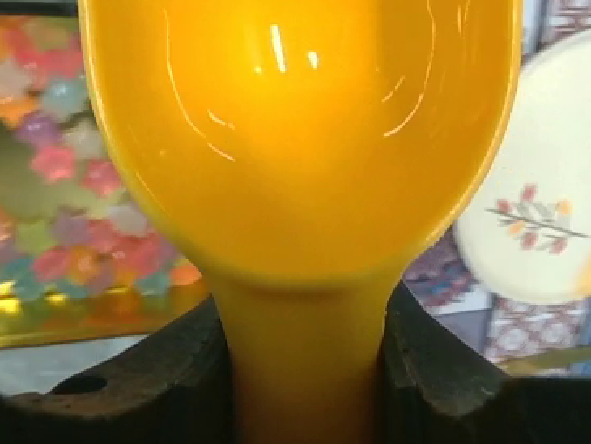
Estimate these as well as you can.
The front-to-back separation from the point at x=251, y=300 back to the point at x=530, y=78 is 296 mm.
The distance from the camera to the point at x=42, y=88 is 319 mm.
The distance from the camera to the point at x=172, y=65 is 92 mm.
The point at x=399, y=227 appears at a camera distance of 87 mm.
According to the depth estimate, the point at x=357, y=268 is 85 mm from the camera.
